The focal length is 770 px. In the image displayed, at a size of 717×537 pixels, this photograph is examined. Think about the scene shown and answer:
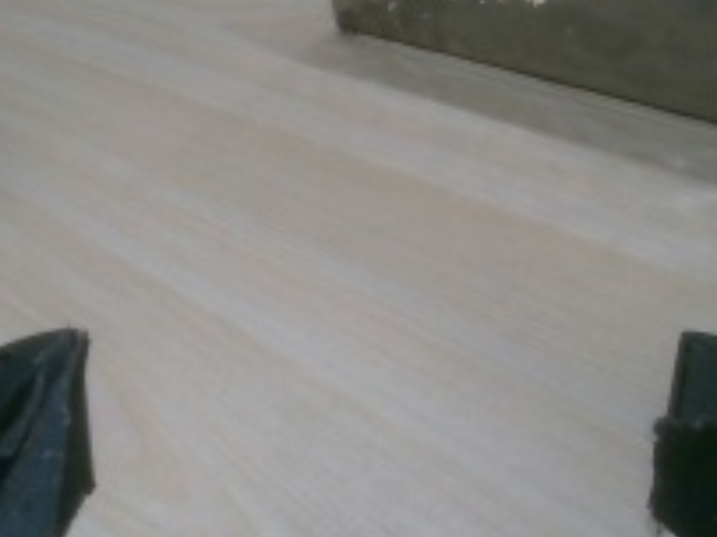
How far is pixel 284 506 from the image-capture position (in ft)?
0.58

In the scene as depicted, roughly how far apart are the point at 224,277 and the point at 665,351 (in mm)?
127

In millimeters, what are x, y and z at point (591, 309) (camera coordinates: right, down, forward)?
(61, 11, 208)

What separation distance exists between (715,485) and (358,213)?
17.6 centimetres

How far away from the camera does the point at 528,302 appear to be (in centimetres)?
21.3

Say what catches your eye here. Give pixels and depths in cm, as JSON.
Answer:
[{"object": "tinted bin", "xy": [683, 15], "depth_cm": 23.3}]

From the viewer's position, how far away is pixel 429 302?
0.716ft

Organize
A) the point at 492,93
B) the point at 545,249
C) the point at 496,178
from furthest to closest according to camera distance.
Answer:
1. the point at 492,93
2. the point at 496,178
3. the point at 545,249

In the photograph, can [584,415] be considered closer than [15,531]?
No

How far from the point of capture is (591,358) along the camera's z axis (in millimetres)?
196

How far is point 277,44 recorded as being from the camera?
0.34 metres

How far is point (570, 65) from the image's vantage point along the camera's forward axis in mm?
270

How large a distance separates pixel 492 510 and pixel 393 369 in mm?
47

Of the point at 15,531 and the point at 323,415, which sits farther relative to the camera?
the point at 323,415

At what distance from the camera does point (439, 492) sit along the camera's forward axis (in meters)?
0.17

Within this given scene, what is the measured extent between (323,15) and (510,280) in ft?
0.62

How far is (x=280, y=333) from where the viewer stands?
21.8 centimetres

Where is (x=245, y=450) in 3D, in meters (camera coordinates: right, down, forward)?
(-0.029, 0.046, 0.191)
